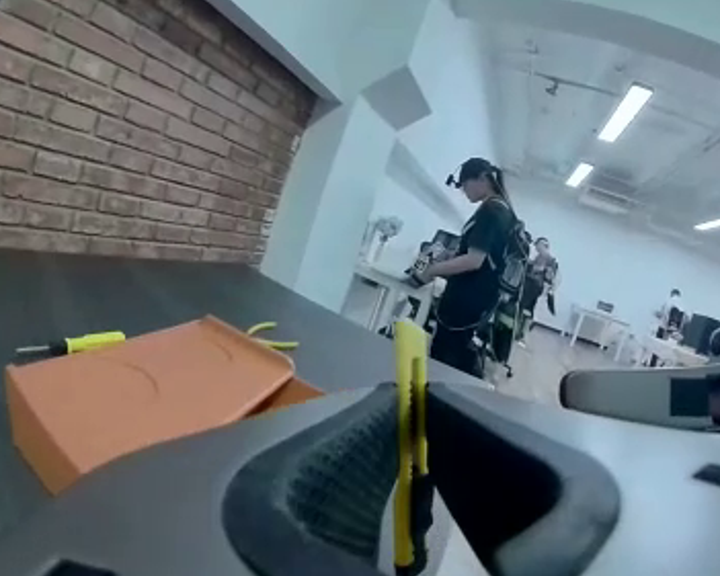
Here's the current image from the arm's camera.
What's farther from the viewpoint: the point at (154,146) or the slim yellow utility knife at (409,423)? I'd go with the point at (154,146).
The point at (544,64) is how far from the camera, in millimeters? Looks like 2199 millimeters.
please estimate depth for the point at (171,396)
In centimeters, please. Somewhere near 25 centimeters.
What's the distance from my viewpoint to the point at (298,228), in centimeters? Approximately 119 centimeters.
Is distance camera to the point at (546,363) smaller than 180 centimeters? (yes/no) No.
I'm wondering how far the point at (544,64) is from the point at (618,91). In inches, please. Approximately 34 inches.
